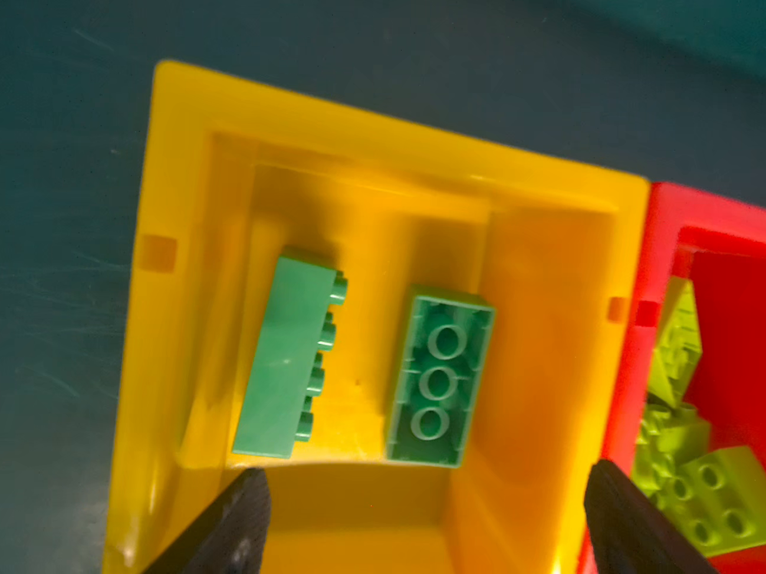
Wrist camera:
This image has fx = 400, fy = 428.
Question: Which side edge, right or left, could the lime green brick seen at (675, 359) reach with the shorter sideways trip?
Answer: Right.

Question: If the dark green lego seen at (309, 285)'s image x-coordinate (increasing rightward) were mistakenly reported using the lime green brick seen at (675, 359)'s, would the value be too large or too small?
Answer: Too large.

